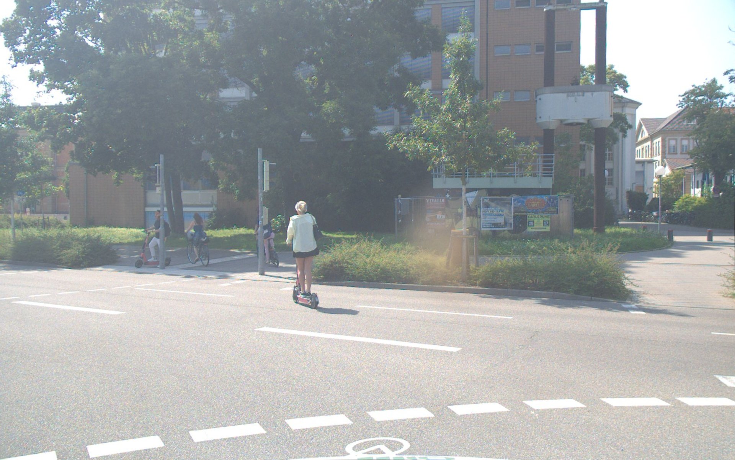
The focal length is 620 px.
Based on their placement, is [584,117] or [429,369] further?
[584,117]

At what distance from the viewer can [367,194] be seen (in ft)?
112

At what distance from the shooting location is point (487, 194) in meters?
25.0

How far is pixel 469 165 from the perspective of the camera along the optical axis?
48.8 feet

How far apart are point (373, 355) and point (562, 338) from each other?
9.80ft

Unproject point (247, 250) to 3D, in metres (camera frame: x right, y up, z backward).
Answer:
(-5.20, -0.96, -25.41)

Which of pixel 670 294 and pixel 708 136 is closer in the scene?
pixel 670 294

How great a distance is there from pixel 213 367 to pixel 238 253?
1832 centimetres

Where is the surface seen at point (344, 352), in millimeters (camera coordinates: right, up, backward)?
(-354, -1451, -7501)

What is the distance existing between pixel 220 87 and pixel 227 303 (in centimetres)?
1750

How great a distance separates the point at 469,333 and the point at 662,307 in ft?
17.2

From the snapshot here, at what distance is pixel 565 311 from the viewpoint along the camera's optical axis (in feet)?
36.5

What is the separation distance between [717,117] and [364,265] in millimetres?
39654

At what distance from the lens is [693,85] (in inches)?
1841

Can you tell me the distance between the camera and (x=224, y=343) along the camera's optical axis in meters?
8.03

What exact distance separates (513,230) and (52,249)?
663 inches

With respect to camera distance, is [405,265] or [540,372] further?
[405,265]

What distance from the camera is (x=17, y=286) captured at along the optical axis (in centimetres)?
1527

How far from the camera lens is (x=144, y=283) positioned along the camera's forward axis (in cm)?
1610

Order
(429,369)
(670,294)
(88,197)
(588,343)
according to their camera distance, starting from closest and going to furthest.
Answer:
(429,369), (588,343), (670,294), (88,197)

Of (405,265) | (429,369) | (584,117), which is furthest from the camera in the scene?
(584,117)

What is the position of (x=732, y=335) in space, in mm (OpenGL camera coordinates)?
(5147, -1489, -8856)

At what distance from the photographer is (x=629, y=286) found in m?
14.4
